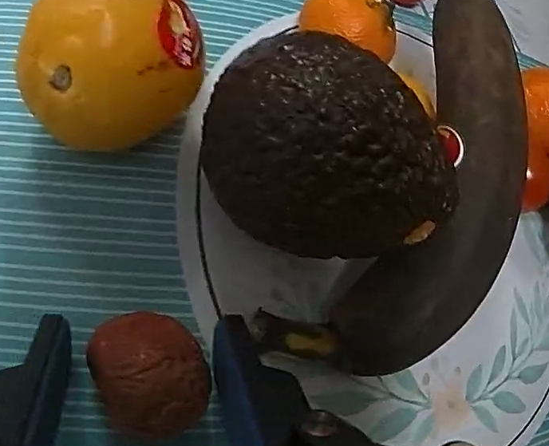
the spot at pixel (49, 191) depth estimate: 0.133 metres.
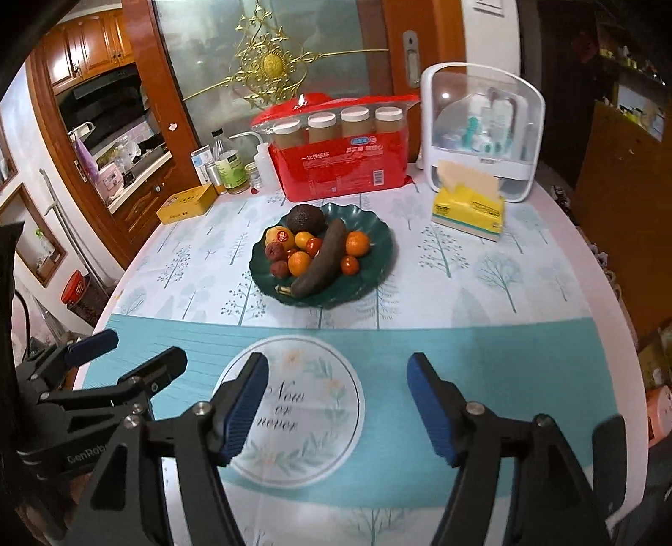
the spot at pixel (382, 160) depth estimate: 0.497 metres.
